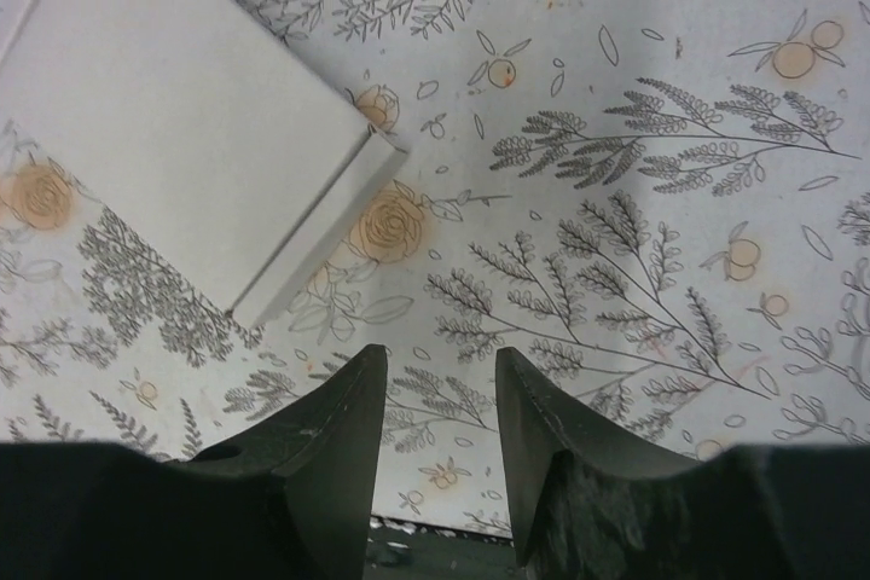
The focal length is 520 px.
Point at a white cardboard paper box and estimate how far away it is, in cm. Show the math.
Pixel: (166, 99)
Edge pixels: (112, 208), (266, 32)
Apparent size = √((266 - 112)² + (208 - 32)²) = 234 px
Real size ≈ 8.0 cm
Depth = focal length · real size / apparent size = 520 · 8.0 / 234 = 17.8 cm
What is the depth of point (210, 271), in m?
0.176
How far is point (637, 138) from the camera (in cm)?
17.1
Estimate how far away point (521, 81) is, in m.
0.174
